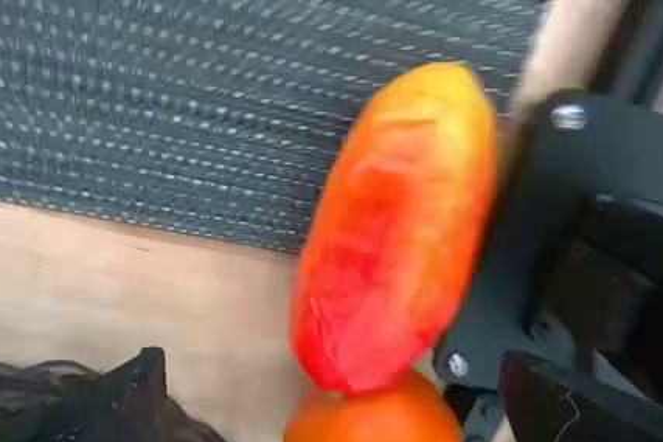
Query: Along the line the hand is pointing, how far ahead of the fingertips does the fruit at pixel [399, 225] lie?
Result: around 2.2 inches
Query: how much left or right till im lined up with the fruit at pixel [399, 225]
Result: right: 0.9 inches
